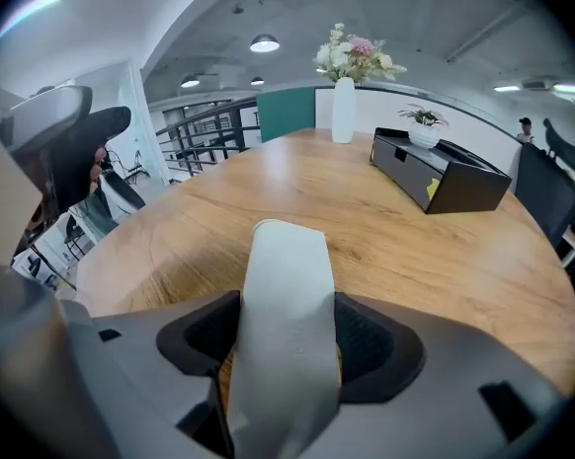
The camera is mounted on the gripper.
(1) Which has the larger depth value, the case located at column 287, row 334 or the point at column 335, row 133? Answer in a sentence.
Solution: The point at column 335, row 133 lies farther out.
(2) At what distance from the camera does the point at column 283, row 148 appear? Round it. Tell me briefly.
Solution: Depth: 41 cm.
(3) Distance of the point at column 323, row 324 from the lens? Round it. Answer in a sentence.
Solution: I'd say 8 cm.
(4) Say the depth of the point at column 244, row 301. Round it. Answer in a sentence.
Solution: That's 9 cm.
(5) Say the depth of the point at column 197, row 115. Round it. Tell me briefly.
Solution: Approximately 119 cm.
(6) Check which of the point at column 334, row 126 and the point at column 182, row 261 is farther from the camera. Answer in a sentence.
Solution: The point at column 334, row 126 is deeper.
